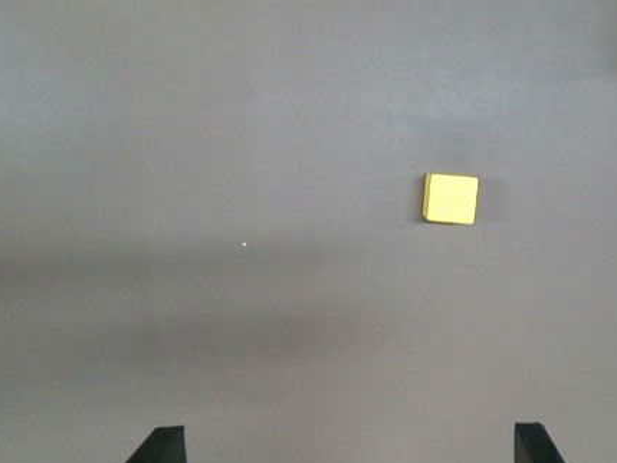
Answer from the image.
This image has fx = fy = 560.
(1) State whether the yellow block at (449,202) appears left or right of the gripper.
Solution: My answer: right.
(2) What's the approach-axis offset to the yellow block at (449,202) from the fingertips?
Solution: It's 433 mm.
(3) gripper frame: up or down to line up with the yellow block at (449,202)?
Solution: Move the gripper up.
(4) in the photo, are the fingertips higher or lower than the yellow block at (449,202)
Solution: The fingertips are lower in the photo.
